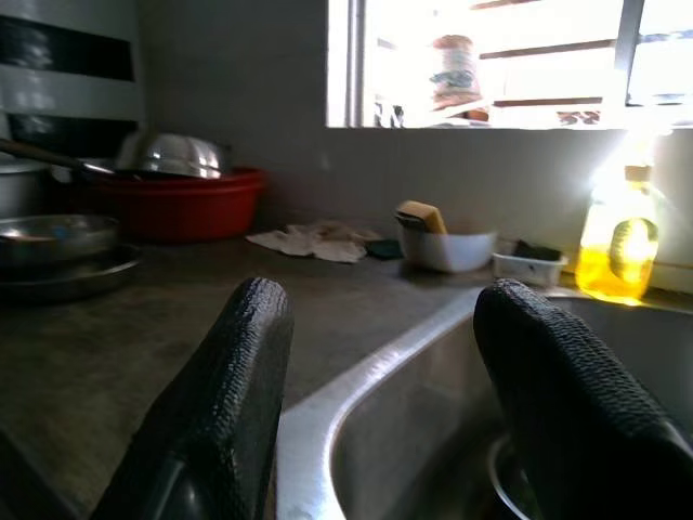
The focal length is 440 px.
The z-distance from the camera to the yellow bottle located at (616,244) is 19.8 inches.
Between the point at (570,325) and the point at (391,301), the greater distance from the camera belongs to the point at (391,301).
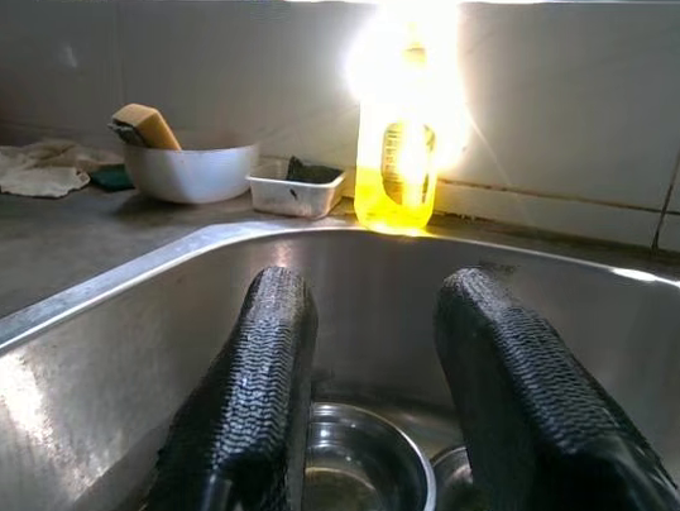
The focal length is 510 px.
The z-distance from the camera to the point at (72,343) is 11.4 inches.
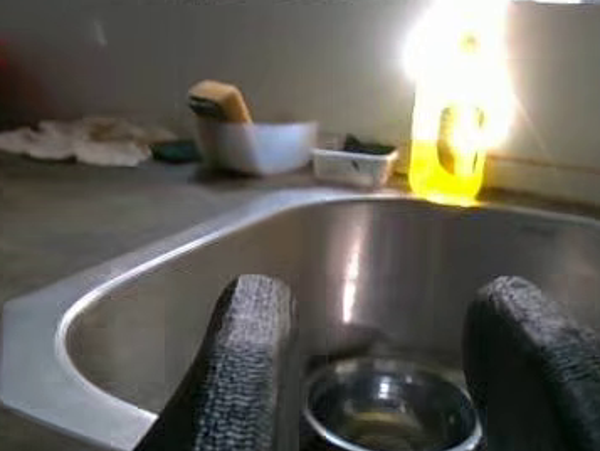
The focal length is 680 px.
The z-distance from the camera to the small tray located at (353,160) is 27.0 inches.
